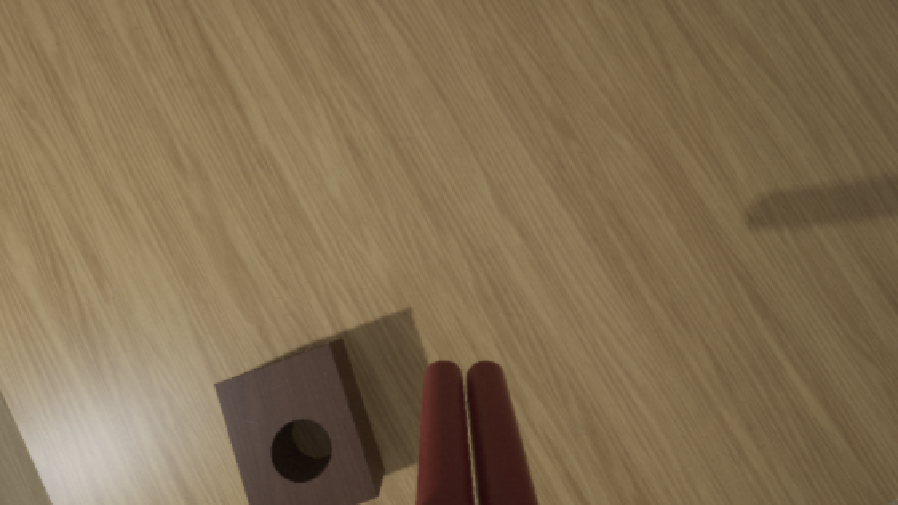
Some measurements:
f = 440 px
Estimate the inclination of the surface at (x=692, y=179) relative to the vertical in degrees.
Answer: 90
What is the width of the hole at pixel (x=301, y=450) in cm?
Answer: 3
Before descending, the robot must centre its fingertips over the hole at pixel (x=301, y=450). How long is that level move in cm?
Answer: 10
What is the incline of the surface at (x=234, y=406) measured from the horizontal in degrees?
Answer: 0
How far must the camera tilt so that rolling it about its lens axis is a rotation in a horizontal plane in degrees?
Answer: 7
